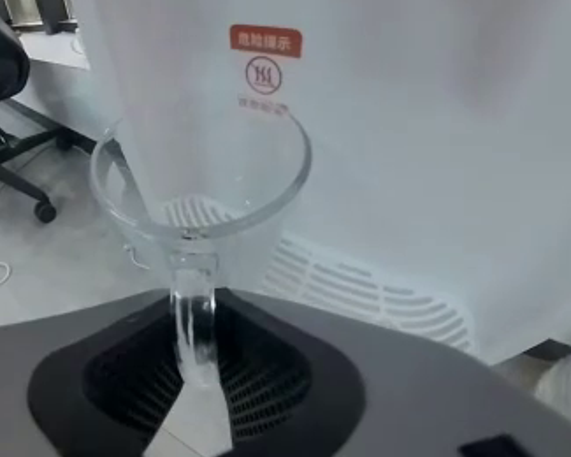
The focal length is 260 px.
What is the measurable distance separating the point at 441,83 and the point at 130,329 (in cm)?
13.0

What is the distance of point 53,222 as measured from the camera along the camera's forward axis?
613mm

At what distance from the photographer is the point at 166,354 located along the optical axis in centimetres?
8.7

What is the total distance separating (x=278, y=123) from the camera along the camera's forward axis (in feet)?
0.404

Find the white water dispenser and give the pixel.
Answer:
(438, 64)

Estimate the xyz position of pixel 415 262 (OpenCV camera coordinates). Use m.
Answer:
(0.075, 0.022, 0.157)

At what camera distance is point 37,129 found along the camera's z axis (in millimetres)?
786

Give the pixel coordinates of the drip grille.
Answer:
[354,282]

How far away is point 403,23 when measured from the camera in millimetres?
72

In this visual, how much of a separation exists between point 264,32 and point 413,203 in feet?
0.339

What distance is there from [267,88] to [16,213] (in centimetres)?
97.0

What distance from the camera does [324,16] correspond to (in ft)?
0.254

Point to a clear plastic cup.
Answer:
[197, 174]

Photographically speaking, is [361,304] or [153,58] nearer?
[153,58]

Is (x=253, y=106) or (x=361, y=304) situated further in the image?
(x=361, y=304)

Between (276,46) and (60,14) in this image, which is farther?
(60,14)

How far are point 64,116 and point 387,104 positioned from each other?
108.8 cm

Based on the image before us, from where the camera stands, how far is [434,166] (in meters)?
0.109

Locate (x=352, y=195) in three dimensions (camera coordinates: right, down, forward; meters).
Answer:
(0.035, -0.016, 0.141)

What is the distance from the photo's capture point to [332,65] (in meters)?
0.092
